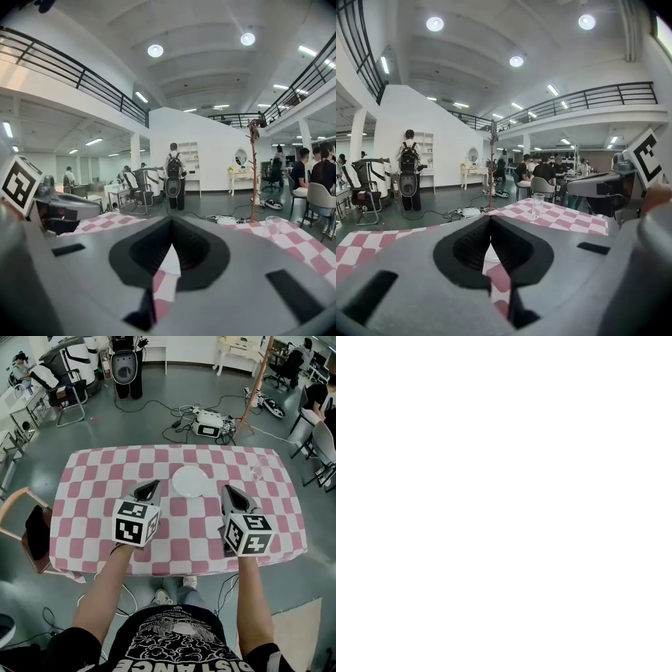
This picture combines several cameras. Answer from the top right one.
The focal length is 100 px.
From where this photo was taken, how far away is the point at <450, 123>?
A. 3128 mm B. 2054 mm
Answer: A
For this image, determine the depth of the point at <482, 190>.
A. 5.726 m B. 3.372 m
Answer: B
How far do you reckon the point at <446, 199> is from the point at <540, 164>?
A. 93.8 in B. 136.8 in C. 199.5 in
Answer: A
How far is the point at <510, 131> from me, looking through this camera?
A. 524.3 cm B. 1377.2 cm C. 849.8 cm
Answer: A
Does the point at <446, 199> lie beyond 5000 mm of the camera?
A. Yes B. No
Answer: B
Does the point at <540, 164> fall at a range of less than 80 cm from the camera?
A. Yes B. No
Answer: B
